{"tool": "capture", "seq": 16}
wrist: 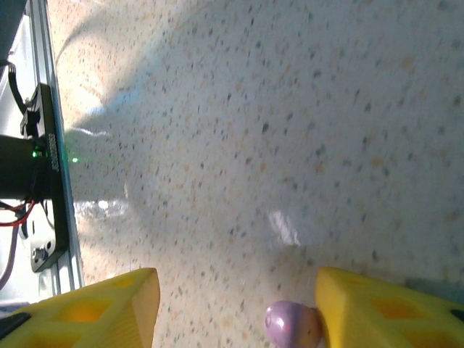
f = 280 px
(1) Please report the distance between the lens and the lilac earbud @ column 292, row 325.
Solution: The picture puts the lilac earbud @ column 292, row 325 at a depth of 9.1 cm.
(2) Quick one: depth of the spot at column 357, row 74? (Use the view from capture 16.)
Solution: The distance between the lens and the spot at column 357, row 74 is 9.7 cm.
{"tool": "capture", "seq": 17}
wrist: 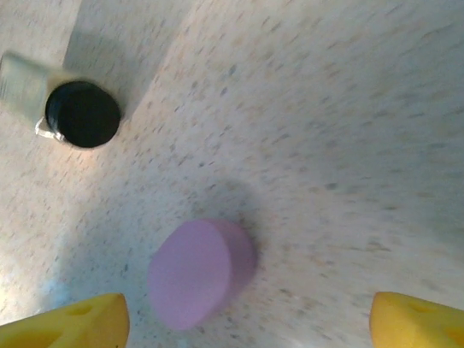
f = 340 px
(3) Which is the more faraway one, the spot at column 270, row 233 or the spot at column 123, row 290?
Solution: Out of the spot at column 270, row 233 and the spot at column 123, row 290, the one further from the camera is the spot at column 123, row 290.
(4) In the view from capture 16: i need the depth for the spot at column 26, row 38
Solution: Along the camera's viewing axis, the spot at column 26, row 38 is 41.0 cm out.
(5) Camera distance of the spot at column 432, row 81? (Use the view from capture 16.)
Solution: From where the picture was taken, the spot at column 432, row 81 is about 8.3 cm away.
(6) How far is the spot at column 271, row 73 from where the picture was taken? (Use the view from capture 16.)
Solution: The camera is separated from the spot at column 271, row 73 by 12.1 cm.
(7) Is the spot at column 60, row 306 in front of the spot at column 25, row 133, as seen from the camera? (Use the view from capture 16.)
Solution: yes
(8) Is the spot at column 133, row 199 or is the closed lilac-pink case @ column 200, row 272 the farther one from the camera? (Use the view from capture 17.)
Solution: Of the spot at column 133, row 199 and the closed lilac-pink case @ column 200, row 272, the more distant from the viewpoint is the spot at column 133, row 199.
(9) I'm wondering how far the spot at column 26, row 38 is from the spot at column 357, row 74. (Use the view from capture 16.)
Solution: The spot at column 26, row 38 lies at a distance from the spot at column 357, row 74 of about 49.4 cm.
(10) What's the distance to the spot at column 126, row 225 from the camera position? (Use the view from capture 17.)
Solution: The spot at column 126, row 225 appears at a camera distance of 22.2 cm.
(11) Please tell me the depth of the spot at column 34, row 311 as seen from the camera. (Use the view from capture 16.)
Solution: From where the picture was taken, the spot at column 34, row 311 is about 6.5 cm away.
